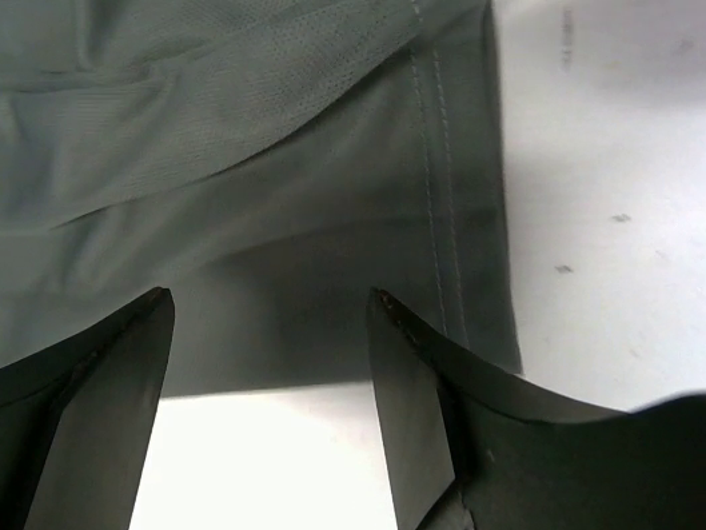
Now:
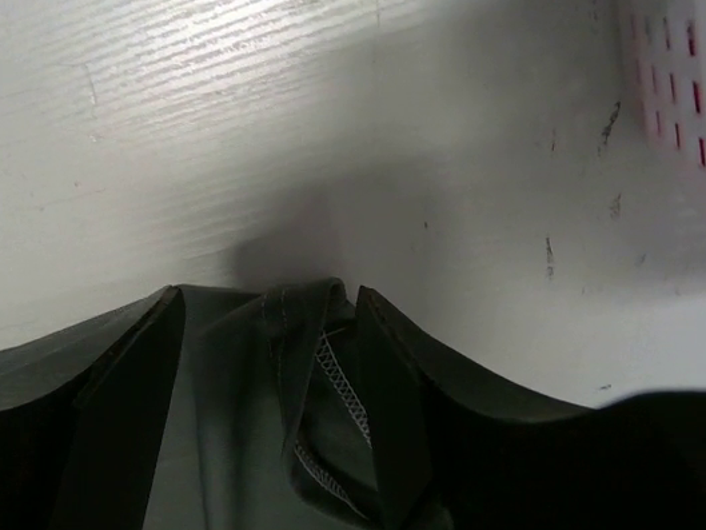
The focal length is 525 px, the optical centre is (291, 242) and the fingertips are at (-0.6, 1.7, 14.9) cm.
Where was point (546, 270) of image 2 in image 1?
[560, 54]
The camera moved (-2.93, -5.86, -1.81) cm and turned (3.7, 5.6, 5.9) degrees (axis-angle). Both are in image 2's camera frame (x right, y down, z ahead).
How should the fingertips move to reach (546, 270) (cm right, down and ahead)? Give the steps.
Same point in image 1: (560, 54)
Lens distortion: small
Corrected for the turn = (560, 54) rotated by (-3.7, -5.6, -5.9) degrees = (476, 76)
Shift in y = 76 - 270 = -194 px
Pixels from centre = 76 - 242 = -166 px
Depth = (focal length × move down - pixels from centre × move ahead) / shift = (525 × (-5.86) - (-166) × (-1.81)) / (-194) = (-3076.5 - 300.46) / (-194) = -3376.96 / (-194) = 17.4 cm
Right of the camera = (x - centre x) × depth / focal length = (546 - 291) × 17.4 / 525 = 8.5 cm
Down from the camera = (y - centre y) × depth / focal length = (270 - 242) × 17.4 / 525 = 0.9 cm
From the fingertips = (right, down, depth) - fingertips = (8.5, 0.9, 17.4) - (-0.6, 1.7, 14.9) = (9.1, -0.8, 2.5) cm
Between the fingers? no
